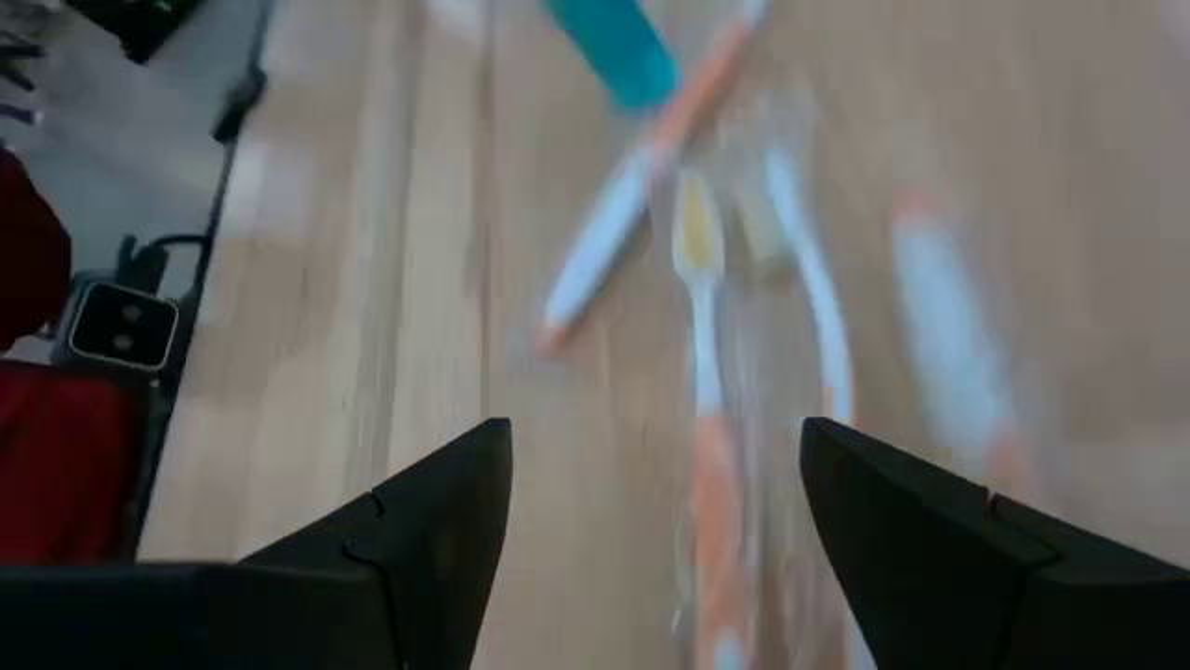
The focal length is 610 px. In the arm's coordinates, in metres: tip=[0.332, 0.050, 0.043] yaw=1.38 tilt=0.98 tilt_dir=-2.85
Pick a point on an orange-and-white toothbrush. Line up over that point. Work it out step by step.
Orange-and-white toothbrush: pixel (707, 375)
Going straight down, the gripper lands at: (740, 483)
Offset right in the image ≈ -0.005 m
Offset up in the image ≈ 0.027 m
Image right, in the arm's axes = (cos(yaw), sin(yaw)) = (cos(1.38), sin(1.38)) = (0.190, 0.982)
Image up, in the arm's axes = (-sin(yaw), cos(yaw)) = (-0.982, 0.190)
Move = offset right · image right + offset up · image up = -0.005 · (0.190, 0.982) + 0.027 · (-0.982, 0.190) = (-0.027, 0.000) m
Target = tip + move = (0.332, 0.050) + (-0.027, 0.000) = (0.305, 0.050) m
Length of the move = √((-0.027)² + 0.000²) = 0.027 m
Lined up before moving (within 0.02 m)? 0.027 ≥ 0.02, so no
